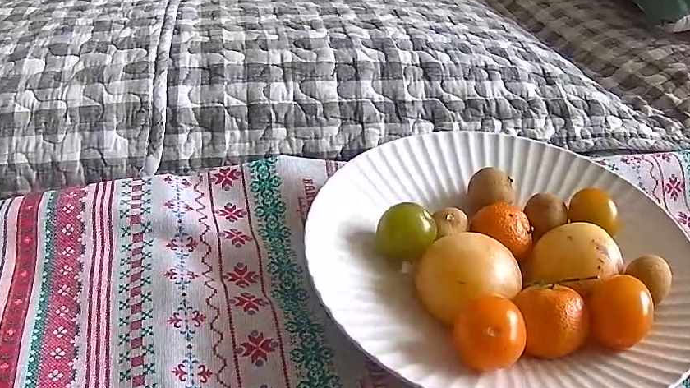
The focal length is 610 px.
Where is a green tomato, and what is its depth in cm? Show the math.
Location: (406, 230)
Endpoints: (383, 255), (425, 209)
Span in pixels = sqrt((425 - 383)^2 + (255 - 209)^2) = 62 px
Actual span: about 3.1 cm
Depth = focal length * actual span / span in pixels = 610 * 3.1 / 62 = 30.5 cm
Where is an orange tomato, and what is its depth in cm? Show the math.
Location: (488, 327)
Endpoints: (481, 297), (497, 368)
Span in pixels = sqrt((497 - 481)^2 + (368 - 297)^2) = 73 px
Actual span: about 3.0 cm
Depth = focal length * actual span / span in pixels = 610 * 3.0 / 73 = 25.1 cm
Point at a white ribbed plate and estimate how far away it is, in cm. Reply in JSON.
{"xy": [365, 293], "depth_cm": 28.3}
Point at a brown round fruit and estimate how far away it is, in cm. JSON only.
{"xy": [547, 212], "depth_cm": 32.1}
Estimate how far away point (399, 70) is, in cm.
41.0
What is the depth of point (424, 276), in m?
0.28
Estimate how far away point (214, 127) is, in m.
0.38
